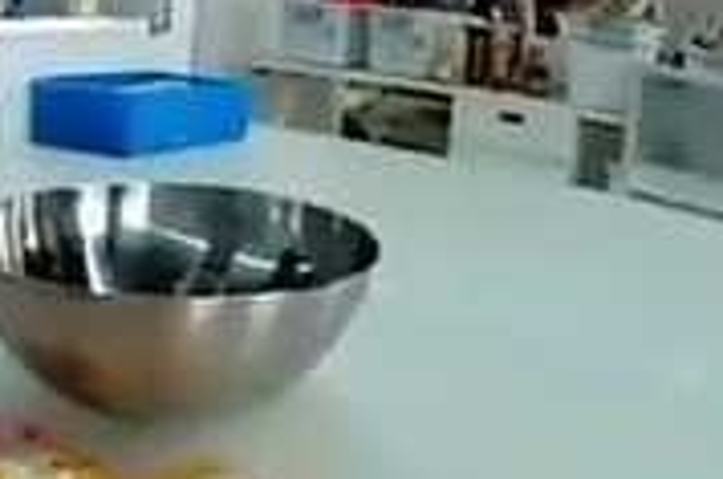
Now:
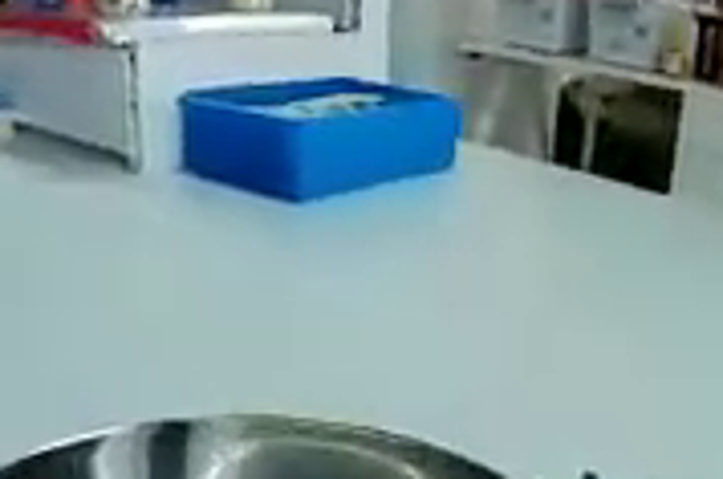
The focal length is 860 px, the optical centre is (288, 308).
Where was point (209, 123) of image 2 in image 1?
[57, 101]
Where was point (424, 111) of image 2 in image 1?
[226, 92]
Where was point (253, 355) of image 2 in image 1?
hidden
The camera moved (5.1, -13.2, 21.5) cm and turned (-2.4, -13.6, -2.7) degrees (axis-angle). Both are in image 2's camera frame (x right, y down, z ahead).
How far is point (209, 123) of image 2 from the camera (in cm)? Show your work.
In image 1: (57, 101)
Lens distortion: too large to triangulate
Depth ≈ 89.6 cm
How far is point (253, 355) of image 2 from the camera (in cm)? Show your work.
In image 1: hidden, so can't triangulate
Depth ≈ 53.2 cm
